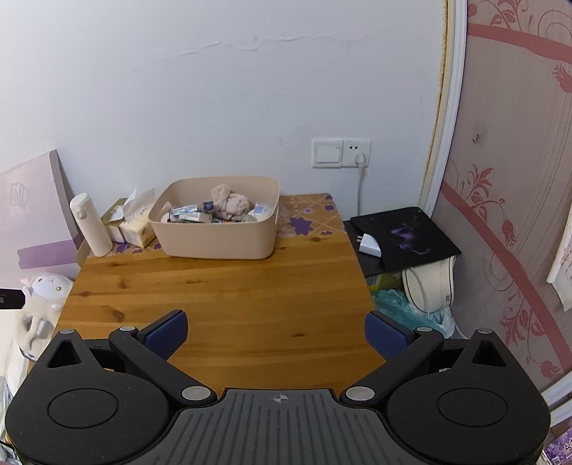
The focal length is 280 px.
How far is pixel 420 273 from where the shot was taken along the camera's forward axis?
25.58 inches

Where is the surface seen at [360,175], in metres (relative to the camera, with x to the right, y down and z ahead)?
(0.218, -0.170, 0.782)

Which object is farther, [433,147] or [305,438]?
[433,147]

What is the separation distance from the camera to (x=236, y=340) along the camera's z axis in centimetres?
44.7

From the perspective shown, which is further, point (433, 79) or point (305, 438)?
point (433, 79)

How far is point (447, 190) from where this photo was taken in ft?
2.429

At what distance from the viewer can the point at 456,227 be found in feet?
2.332

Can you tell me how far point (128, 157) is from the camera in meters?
0.681

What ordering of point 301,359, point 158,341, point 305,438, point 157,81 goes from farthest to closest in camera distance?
point 157,81 → point 301,359 → point 158,341 → point 305,438

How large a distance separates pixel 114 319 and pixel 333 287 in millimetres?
458

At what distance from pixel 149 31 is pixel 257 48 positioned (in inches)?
11.36

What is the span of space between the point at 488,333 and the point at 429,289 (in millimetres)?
657

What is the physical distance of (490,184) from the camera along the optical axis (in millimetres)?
545

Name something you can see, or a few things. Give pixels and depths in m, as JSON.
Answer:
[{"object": "black mat", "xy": [404, 236], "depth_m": 0.711}, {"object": "white charger", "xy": [369, 243], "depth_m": 0.668}]

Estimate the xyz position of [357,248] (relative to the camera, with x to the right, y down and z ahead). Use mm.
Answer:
(178, 39, 671)

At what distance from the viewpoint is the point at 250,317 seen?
48.7cm

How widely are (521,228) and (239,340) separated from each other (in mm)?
639

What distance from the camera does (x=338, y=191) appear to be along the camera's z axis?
806 mm
